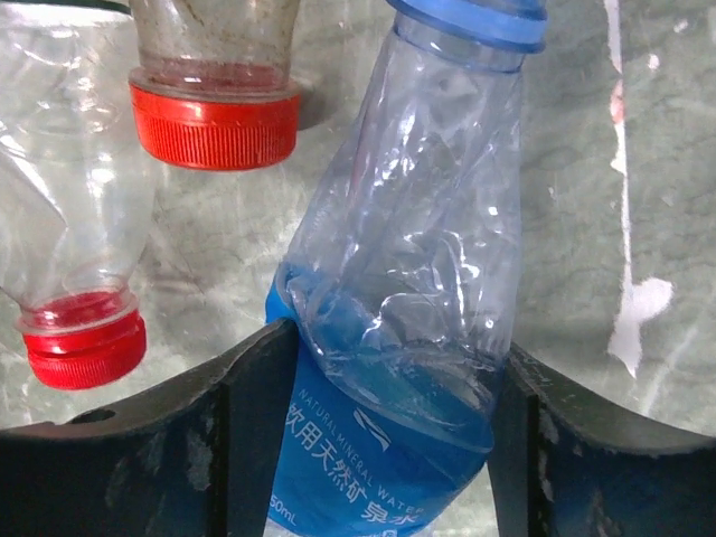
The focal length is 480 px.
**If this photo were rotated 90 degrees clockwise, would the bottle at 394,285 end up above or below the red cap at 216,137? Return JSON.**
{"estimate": "below"}

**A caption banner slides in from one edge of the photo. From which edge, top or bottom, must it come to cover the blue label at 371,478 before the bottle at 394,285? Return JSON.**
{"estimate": "bottom"}

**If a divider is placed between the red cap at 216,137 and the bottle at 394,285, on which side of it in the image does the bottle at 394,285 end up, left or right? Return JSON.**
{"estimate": "right"}

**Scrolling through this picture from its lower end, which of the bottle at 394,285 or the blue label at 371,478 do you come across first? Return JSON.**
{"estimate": "the blue label"}

